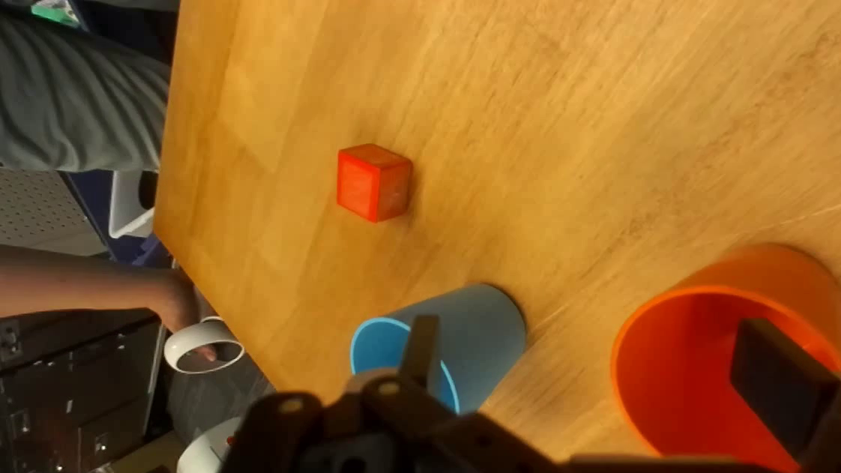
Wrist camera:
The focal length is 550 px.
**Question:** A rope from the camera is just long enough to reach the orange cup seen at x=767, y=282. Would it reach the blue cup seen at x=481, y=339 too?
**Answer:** no

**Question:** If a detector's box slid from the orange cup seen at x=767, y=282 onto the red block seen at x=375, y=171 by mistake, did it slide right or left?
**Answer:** left

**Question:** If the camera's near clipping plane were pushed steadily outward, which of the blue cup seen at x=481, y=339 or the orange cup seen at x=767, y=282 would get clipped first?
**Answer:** the orange cup

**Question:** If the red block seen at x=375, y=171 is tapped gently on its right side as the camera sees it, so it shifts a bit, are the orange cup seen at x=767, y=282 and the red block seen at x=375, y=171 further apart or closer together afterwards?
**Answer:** further apart

